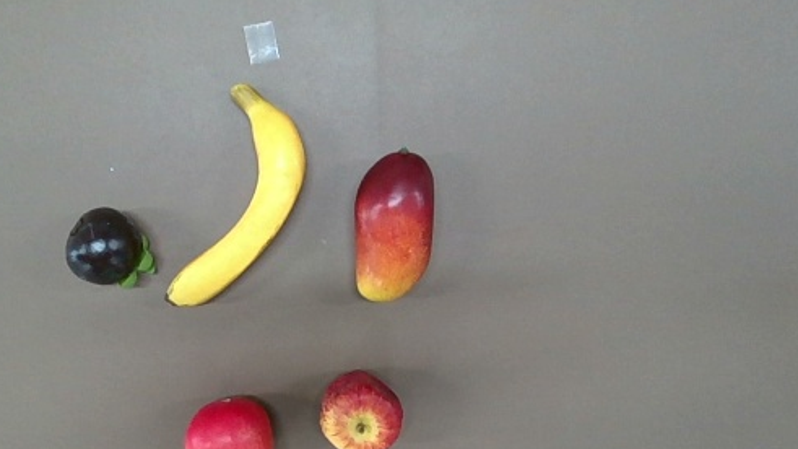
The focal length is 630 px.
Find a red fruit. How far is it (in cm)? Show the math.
Position in the image: (229, 444)
Edge pixels: (184, 446), (273, 446)
Size in pixels = 273 - 184 = 89 px
Real size ≈ 7.5 cm
Depth = focal length * real size / size in pixels = 630 * 7.5 / 89 = 53.1 cm
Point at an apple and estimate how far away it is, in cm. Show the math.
Position in the image: (359, 415)
Edge pixels: (329, 384), (391, 446)
Size in pixels = sqrt((391 - 329)^2 + (446 - 384)^2) = 88 px
Real size ≈ 7.3 cm
Depth = focal length * real size / size in pixels = 630 * 7.3 / 88 = 52.3 cm
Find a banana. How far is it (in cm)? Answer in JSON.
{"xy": [220, 265], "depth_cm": 51.3}
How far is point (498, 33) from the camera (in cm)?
50.3
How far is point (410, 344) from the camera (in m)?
0.566
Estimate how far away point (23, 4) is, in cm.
50.0
